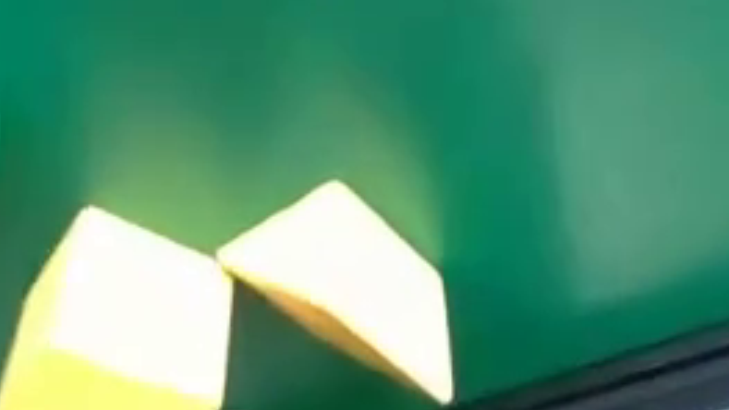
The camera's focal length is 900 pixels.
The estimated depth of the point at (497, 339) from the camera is 18.1 centimetres.
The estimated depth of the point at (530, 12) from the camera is 13.2 centimetres.
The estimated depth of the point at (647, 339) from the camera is 18.2 centimetres.
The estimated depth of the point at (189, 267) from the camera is 15.9 centimetres.
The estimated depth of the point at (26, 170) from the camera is 14.8 centimetres.
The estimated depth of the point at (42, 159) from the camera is 14.7 centimetres.
